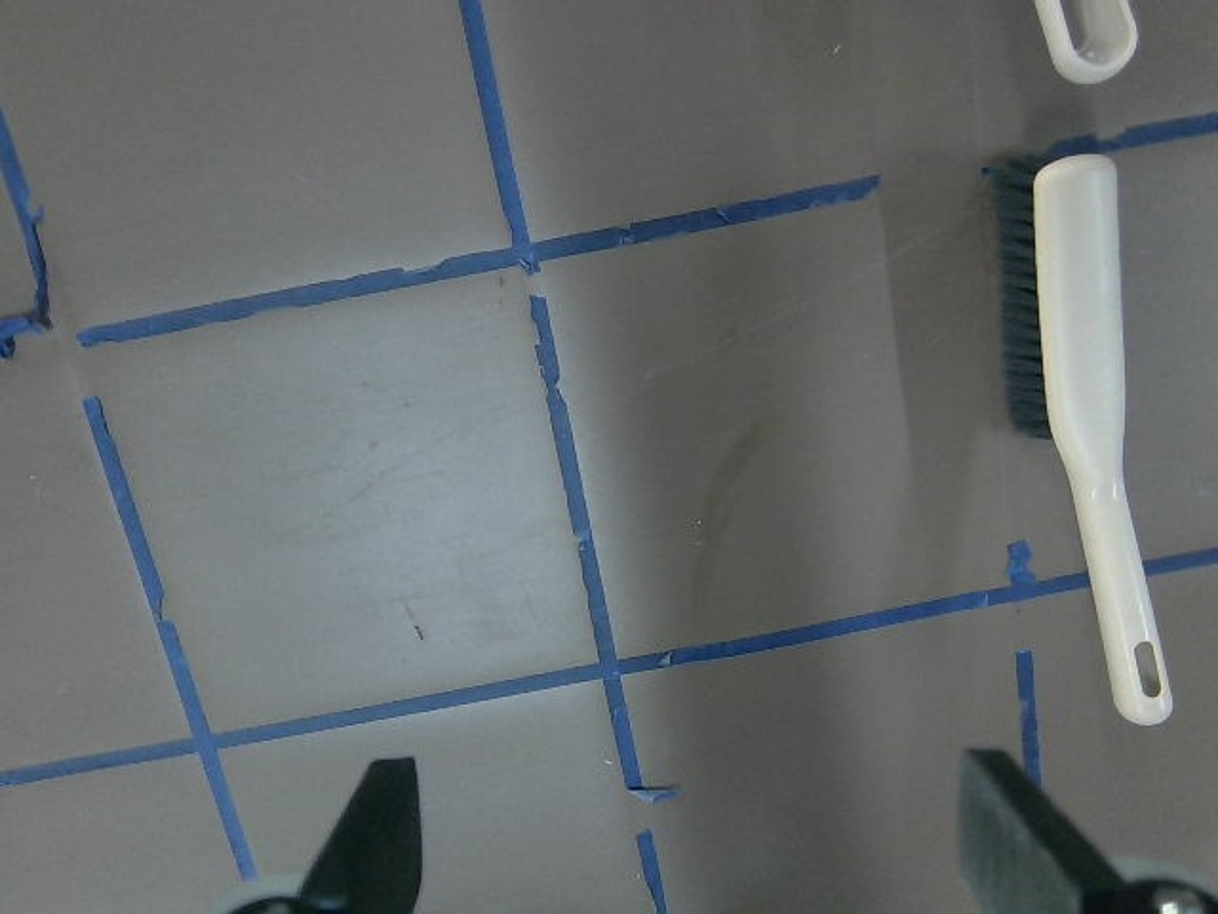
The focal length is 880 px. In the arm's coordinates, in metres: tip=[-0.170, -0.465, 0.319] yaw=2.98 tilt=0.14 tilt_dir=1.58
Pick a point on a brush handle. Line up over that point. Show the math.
Brush handle: pixel (1076, 189)
Spot straight below the gripper: (621, 419)
Gap right in the picture ≈ 0.211 m
Gap up in the picture ≈ 0.114 m
Picture right, in the arm's axes = (cos(yaw), sin(yaw)) = (cos(2.98), sin(2.98)) = (-0.987, 0.161)
Picture up, in the arm's axes = (-sin(yaw), cos(yaw)) = (-0.161, -0.987)
Move = gap right × picture right + gap up × picture up = 0.211 × (-0.987, 0.161) + 0.114 × (-0.161, -0.987) = (-0.227, -0.079) m
Goal = tip + move = (-0.170, -0.465) + (-0.227, -0.079) = (-0.397, -0.544) m
Length of the move = √((-0.227)² + (-0.079)²) = 0.240 m
Lined up before the move (within 0.02 m)? 0.240 ≥ 0.02, so no
